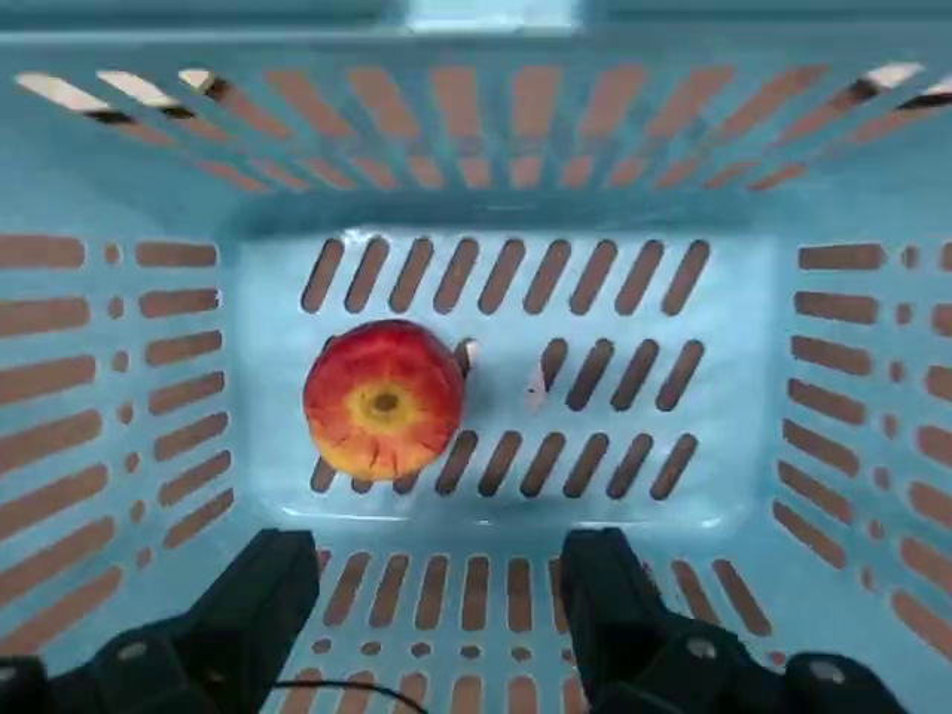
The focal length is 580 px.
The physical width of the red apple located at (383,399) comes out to 6.5 cm.
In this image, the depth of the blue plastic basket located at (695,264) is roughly 27.1 cm.
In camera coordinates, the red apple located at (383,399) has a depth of 22.9 cm.
